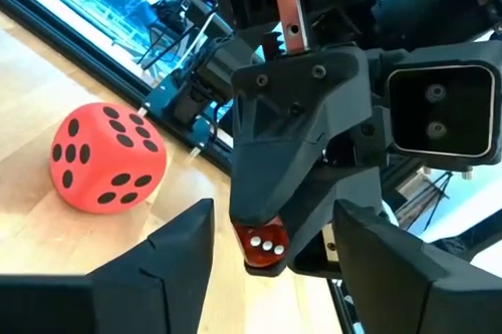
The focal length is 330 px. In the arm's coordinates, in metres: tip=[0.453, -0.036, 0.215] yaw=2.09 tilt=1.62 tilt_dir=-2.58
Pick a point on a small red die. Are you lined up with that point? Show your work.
Small red die: at (261, 246)
Where the gripper would land if it went straight down: (270, 213)
Error right in the picture ≈ 0.006 m, ignoring height (the point only appears left of the landing spot because of the viewpoint)
Error up in the picture ≈ 0.001 m
Picture right, in the arm's axes = (cos(yaw), sin(yaw)) = (cos(2.09), sin(2.09)) = (-0.496, 0.868)
Picture up, in the arm's axes = (-sin(yaw), cos(yaw)) = (-0.868, -0.496)
Move = error right · picture right + error up · picture up = 0.006 · (-0.496, 0.868) + 0.001 · (-0.868, -0.496) = (-0.004, 0.005) m
Goal = tip + move = (0.453, -0.036) + (-0.004, 0.005) = (0.449, -0.031) m
Length of the move = √((-0.004)² + 0.005²) = 0.006 m
Lined up (within 0.02 m)? 0.006 < 0.02, so yes
